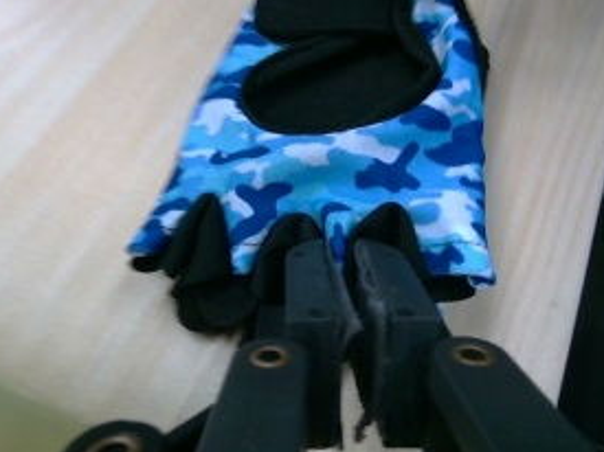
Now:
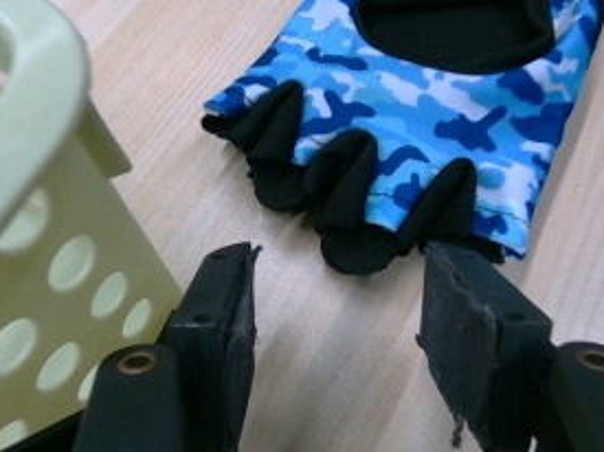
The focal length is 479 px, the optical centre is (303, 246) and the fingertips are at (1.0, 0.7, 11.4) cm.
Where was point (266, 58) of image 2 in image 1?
[173, 180]
